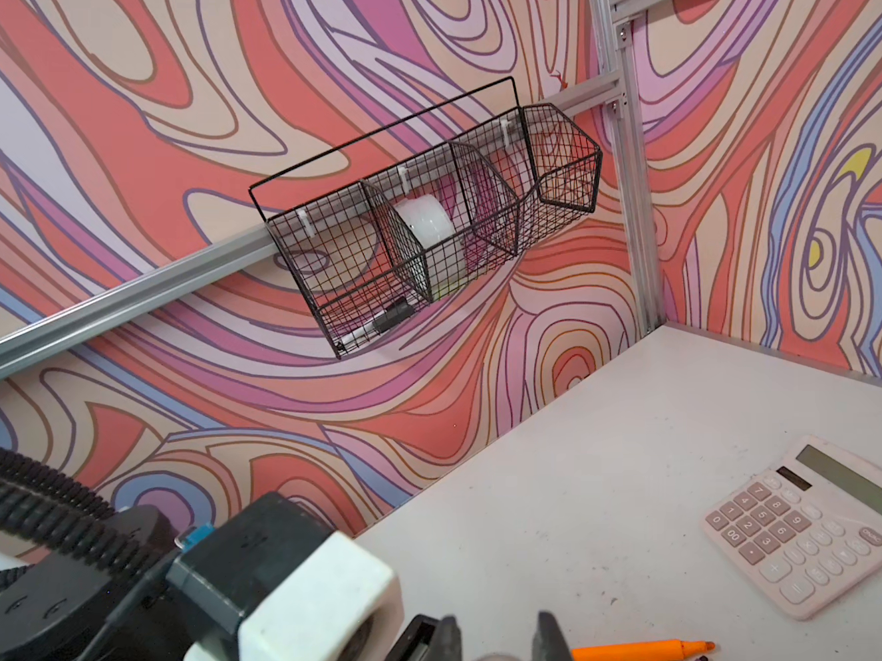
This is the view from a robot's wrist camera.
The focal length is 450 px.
width of the calculator near [816, 523] in scene	5.9 inches
spatial distance the calculator near [816, 523] to the orange pen near [665, 650]	7.0 inches
the calculator near [816, 523] z-depth	15.9 inches
